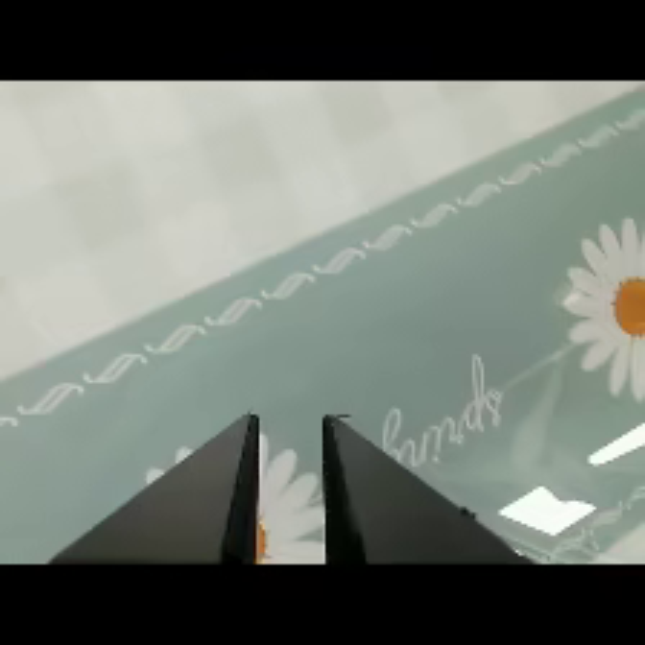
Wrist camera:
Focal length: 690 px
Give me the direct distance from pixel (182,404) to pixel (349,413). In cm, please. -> ~9.7cm
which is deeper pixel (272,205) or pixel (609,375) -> pixel (609,375)
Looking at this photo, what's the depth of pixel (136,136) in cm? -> ~36.0cm
